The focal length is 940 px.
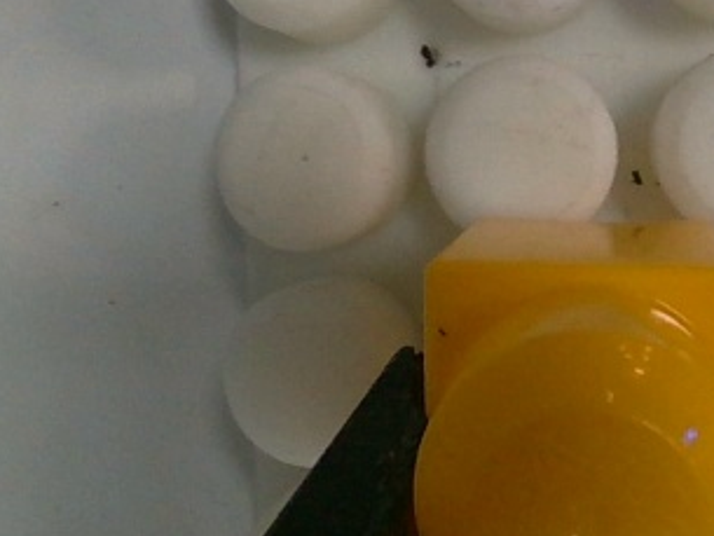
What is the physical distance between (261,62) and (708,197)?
74 millimetres

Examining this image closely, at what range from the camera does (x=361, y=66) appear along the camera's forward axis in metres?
0.15

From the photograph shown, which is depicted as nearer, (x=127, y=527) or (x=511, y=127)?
(x=511, y=127)

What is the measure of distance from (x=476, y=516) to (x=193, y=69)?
111 millimetres

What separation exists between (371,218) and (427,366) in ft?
0.17

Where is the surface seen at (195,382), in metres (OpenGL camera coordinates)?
(-0.028, -0.020, -0.171)

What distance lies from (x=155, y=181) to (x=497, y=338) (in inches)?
4.07

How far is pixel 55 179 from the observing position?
174 millimetres

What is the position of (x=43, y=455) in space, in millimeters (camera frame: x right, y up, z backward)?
(-57, -34, -182)

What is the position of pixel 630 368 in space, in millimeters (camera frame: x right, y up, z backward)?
(21, -8, -70)

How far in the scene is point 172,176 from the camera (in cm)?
16.7

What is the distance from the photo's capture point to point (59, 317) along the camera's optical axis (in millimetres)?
178

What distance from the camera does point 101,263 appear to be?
6.84 inches

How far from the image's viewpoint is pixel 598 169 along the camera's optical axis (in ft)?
0.40

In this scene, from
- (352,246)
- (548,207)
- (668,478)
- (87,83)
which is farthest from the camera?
(87,83)

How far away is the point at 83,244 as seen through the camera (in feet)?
0.57

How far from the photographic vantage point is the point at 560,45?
0.14 metres

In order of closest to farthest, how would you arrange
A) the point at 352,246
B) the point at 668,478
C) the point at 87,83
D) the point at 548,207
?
the point at 668,478 < the point at 548,207 < the point at 352,246 < the point at 87,83

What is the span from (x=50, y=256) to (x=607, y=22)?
107mm

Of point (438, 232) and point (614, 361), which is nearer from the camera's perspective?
point (614, 361)

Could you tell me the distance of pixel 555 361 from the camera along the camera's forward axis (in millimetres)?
71

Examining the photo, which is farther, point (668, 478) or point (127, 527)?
point (127, 527)
